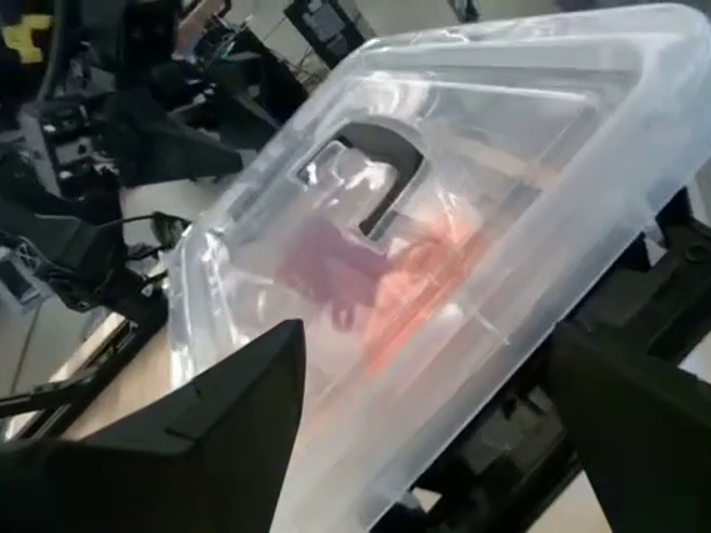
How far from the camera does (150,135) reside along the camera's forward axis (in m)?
0.308

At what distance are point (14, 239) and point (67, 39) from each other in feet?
1.074

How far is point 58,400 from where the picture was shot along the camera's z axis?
64.9 centimetres

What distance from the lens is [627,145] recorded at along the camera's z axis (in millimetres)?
111

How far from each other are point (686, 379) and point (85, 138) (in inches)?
13.12

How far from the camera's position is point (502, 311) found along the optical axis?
0.372 ft

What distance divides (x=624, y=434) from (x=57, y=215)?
654 millimetres

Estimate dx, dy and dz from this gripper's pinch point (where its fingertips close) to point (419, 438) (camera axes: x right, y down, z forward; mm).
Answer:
(-2, 22, 4)

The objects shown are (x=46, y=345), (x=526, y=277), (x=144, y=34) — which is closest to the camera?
(x=526, y=277)

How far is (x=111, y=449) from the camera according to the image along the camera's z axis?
0.143 ft

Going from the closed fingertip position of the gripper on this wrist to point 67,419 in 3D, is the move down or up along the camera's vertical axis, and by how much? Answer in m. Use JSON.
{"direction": "down", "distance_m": 0.186}

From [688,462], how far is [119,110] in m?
0.329

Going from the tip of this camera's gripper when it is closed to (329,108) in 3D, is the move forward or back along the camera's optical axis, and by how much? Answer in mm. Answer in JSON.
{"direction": "forward", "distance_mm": 201}

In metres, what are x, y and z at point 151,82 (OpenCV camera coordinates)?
(-0.137, -0.125, 0.332)

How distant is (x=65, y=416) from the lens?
0.657 meters

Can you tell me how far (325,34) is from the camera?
95.37 inches

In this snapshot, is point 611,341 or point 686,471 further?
point 611,341

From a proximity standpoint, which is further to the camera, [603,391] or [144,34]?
[144,34]

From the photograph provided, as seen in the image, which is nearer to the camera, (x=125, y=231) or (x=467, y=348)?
(x=467, y=348)

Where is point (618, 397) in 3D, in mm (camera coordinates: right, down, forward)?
(44, 22, 76)

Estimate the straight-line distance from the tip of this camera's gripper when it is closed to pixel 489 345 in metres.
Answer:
0.015

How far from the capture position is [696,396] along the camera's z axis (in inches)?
2.58

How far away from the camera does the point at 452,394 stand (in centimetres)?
11.2

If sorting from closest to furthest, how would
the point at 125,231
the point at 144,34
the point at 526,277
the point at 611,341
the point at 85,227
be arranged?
the point at 611,341, the point at 526,277, the point at 144,34, the point at 85,227, the point at 125,231

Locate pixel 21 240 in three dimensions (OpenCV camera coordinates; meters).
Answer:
(-0.372, -0.029, 0.555)
